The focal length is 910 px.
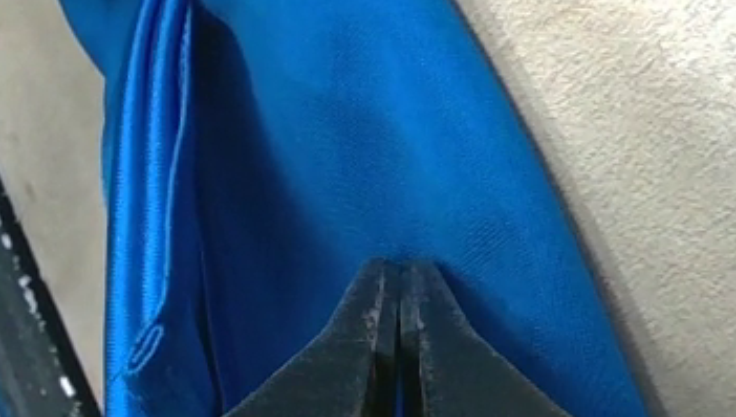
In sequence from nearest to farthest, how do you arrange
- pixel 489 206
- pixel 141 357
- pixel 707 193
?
1. pixel 707 193
2. pixel 489 206
3. pixel 141 357

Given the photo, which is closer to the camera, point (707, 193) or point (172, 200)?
point (707, 193)

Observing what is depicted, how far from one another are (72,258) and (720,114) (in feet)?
0.708

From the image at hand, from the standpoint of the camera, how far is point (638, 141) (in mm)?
119

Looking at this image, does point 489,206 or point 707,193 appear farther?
point 489,206

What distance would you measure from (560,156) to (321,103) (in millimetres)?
46

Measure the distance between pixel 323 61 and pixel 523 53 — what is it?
0.037 m

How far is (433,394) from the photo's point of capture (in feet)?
0.293

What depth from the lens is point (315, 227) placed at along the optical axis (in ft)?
0.543

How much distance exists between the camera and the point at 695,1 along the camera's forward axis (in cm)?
10.9

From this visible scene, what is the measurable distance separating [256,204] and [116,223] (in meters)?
0.027

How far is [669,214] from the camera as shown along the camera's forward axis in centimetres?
11.7

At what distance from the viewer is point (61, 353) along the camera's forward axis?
296 mm

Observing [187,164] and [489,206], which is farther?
[187,164]

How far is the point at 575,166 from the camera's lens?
128mm

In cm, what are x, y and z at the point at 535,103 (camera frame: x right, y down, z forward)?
(2.4, -1.5, 13.2)

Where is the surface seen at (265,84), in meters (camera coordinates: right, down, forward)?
(-0.019, -0.023, 0.167)

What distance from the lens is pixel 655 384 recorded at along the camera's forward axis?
12.4cm

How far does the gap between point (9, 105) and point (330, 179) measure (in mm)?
178

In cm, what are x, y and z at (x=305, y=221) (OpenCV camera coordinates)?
(-1.1, 0.2, 16.7)

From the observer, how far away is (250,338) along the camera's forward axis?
7.13 inches

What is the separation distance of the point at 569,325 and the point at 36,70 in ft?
0.670

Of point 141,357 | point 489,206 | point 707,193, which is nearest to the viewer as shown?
point 707,193
